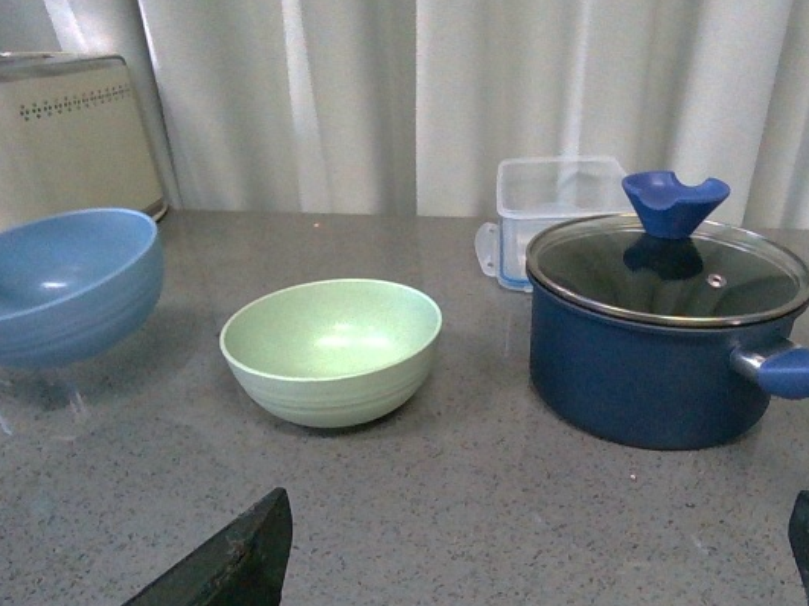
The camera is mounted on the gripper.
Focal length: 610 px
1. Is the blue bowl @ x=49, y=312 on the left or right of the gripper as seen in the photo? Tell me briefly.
The blue bowl @ x=49, y=312? left.
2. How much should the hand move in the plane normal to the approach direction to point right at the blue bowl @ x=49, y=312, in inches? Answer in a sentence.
It's 10 inches to the left and 3 inches down in the gripper's frame.
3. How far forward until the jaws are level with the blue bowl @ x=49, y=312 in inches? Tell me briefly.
Close to 9 inches.
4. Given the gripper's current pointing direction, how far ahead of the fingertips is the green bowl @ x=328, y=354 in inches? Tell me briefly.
The green bowl @ x=328, y=354: 12 inches.
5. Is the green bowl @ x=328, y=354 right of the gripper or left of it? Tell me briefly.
Left, that's it.
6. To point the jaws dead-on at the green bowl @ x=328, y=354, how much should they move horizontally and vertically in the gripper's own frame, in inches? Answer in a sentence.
It's 5 inches to the left and 5 inches down in the gripper's frame.
